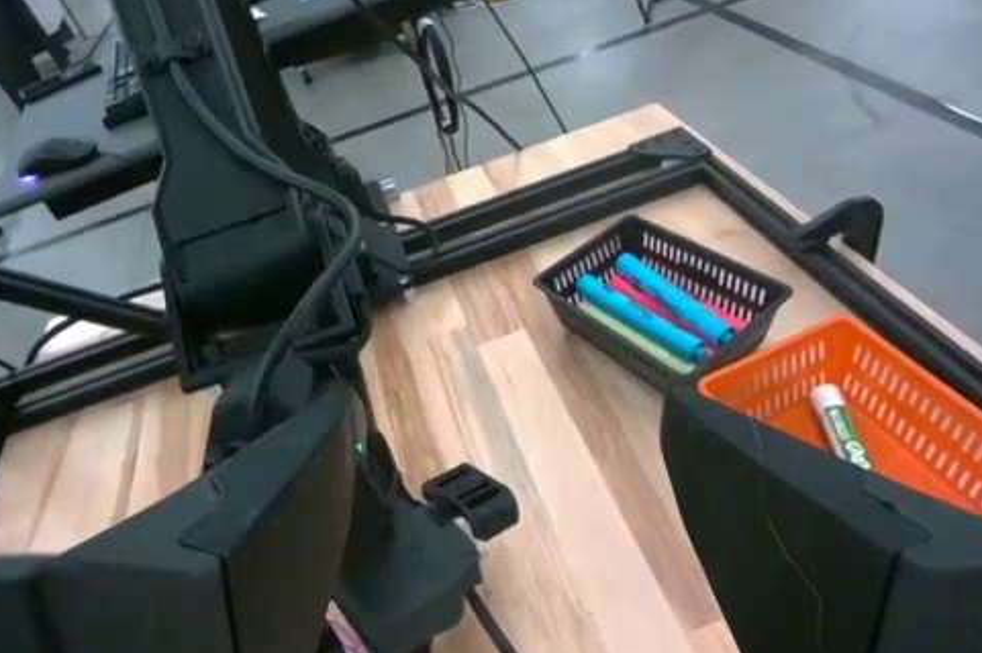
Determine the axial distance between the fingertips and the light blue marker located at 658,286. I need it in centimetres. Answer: 39.1 centimeters
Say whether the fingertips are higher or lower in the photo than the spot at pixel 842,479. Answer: higher
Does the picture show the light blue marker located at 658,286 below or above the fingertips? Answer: above
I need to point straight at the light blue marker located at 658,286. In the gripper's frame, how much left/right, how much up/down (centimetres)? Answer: 15.5 centimeters to the right and 11.8 centimeters down
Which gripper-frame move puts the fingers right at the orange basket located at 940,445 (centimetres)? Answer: 27.3 centimeters to the right, 15.6 centimeters down and 22.6 centimeters forward
